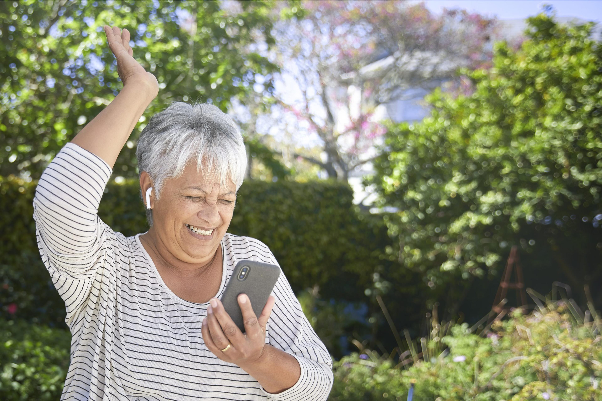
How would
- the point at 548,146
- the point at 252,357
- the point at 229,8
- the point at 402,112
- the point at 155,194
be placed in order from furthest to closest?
the point at 402,112, the point at 229,8, the point at 548,146, the point at 155,194, the point at 252,357

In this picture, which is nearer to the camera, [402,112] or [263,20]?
[263,20]

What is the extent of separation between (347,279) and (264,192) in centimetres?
175

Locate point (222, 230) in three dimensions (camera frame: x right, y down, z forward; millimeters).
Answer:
(-260, 100, 1701)

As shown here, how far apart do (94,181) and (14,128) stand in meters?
5.08

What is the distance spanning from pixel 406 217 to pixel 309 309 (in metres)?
1.75

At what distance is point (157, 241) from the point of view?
177 cm

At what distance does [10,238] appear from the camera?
5445 mm

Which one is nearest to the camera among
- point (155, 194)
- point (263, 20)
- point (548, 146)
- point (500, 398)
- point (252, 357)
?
point (252, 357)

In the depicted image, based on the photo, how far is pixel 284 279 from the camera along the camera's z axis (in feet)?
5.87

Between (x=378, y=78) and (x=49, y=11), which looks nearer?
(x=49, y=11)

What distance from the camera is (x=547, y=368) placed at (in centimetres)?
362

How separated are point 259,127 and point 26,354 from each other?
1104 cm

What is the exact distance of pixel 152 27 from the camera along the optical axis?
212 inches

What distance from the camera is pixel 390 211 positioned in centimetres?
677

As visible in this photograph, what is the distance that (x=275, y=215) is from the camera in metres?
6.45

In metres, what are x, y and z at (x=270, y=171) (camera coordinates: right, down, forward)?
(-0.41, -0.38, 6.80)

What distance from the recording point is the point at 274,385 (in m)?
1.52

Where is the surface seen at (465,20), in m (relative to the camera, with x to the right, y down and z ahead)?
(4.32, -4.72, 13.49)

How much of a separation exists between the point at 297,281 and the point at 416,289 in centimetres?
159

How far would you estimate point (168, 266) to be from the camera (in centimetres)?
175

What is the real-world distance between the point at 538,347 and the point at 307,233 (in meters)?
3.42
